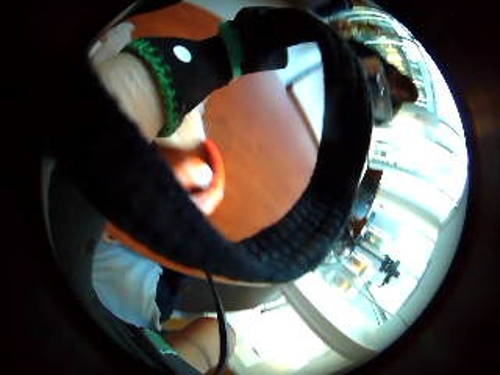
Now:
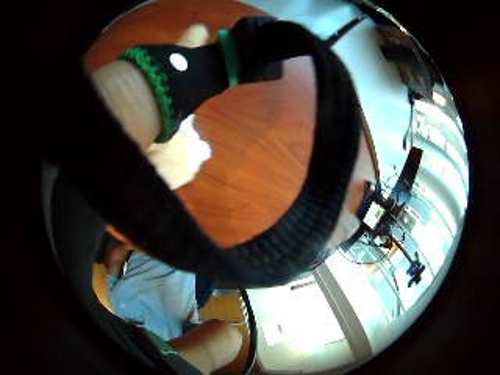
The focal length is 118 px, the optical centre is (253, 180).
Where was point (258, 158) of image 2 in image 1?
[238, 148]
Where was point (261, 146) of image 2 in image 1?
[242, 140]
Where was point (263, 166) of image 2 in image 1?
[241, 155]
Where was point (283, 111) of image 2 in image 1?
[259, 121]
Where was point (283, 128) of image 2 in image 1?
[257, 132]
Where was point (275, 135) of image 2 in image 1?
[252, 135]
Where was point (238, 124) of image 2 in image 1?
[230, 123]
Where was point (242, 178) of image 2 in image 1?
[225, 161]
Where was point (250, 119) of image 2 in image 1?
[238, 122]
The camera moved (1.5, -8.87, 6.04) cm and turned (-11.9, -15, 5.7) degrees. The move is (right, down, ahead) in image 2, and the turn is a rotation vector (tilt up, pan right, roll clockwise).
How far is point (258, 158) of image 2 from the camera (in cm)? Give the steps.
Match in image 1: (238, 148)
Lens distortion: small
With the camera's turn undone = (238, 148) rotated by (11.9, 15, -5.7) degrees = (265, 120)
Parallax in y = 120 - 158 = -38 px
Pixels from centre = 120 - 180 = -60 px
Depth = (focal length × move down - pixels from centre × move ahead) / parallax = (118 × (-8.87) - (-60) × 6.04) / (-38) = (-1046.66 - (-362.4)) / (-38) = -684.26 / (-38) = 18.0 cm
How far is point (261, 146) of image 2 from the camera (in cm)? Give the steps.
Match in image 1: (242, 140)
Lens distortion: small
With the camera's turn undone = (242, 140) rotated by (11.9, 15, -5.7) degrees = (268, 110)
Parallax in y = 110 - 146 = -36 px
Pixels from centre = 110 - 180 = -70 px
Depth = (focal length × move down - pixels from centre × move ahead) / parallax = (118 × (-8.87) - (-70) × 6.04) / (-36) = (-1046.66 - (-422.8)) / (-36) = -623.86 / (-36) = 17.3 cm
